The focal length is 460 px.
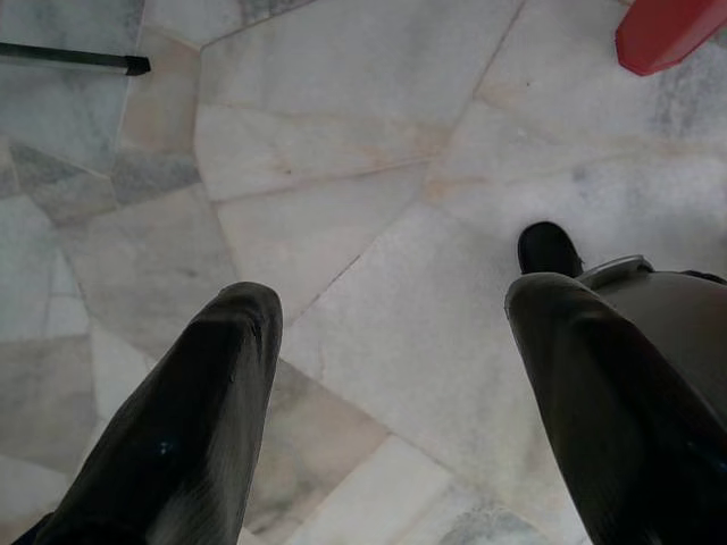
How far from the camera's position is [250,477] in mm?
86

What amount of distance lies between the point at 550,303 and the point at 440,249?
57.0 cm

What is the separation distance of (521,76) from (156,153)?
0.565 metres

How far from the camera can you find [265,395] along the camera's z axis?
0.089m

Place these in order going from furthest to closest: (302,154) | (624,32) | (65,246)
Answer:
(65,246)
(302,154)
(624,32)

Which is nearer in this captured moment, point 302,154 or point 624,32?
point 624,32

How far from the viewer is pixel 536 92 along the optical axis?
603 mm

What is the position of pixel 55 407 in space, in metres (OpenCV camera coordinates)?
(-0.608, 0.261, 0.891)

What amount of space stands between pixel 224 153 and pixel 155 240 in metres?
0.192

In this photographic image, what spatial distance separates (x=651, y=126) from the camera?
1.908ft

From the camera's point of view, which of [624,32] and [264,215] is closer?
[624,32]

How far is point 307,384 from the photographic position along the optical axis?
2.380 ft

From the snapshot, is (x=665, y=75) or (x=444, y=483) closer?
(x=665, y=75)

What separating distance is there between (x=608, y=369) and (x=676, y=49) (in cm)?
59.4

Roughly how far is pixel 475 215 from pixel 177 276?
0.486 metres

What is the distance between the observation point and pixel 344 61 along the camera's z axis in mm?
653

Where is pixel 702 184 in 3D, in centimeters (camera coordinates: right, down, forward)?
(41.4, -10.9, 57.7)

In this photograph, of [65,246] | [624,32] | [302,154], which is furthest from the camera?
[65,246]

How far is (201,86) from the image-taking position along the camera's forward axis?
27.98 inches

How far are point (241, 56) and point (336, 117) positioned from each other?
0.177 metres

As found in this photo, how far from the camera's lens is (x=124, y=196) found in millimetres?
774

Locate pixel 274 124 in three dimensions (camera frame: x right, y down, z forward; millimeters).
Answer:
(-142, -219, 689)

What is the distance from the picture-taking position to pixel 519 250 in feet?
2.037
